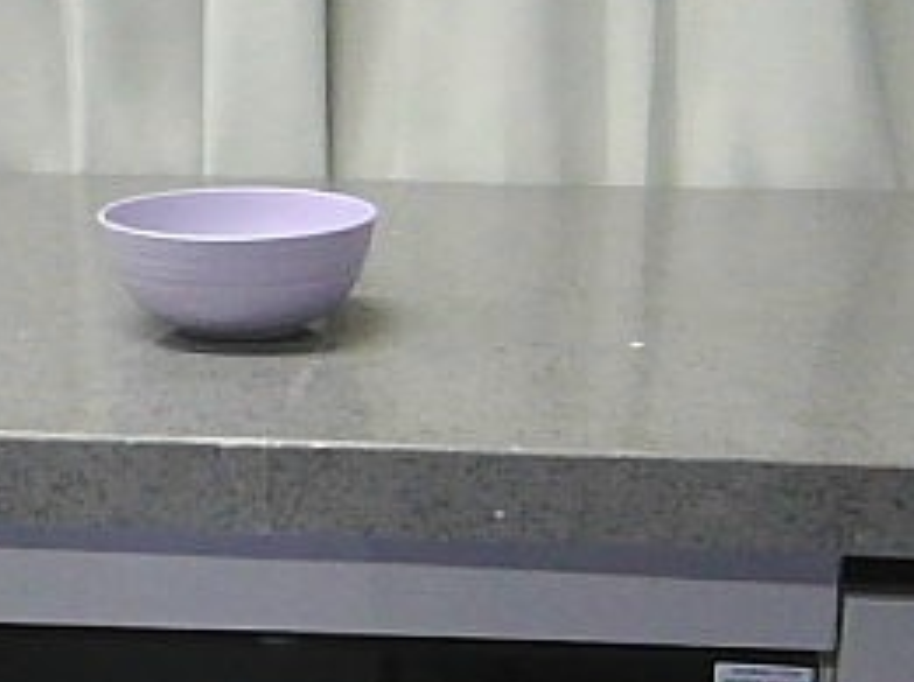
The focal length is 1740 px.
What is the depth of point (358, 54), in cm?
128.8
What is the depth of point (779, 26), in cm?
125.1
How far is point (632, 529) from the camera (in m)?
0.68
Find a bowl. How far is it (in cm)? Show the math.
Location: (222, 260)
Opposite edges: (113, 262), (362, 262)
Size in pixels = 362 - 113 = 249 px
Actual size ≈ 11.5 cm
Depth = focal length · actual size / size in pixels = 1740 · 11.5 / 249 = 80.4 cm
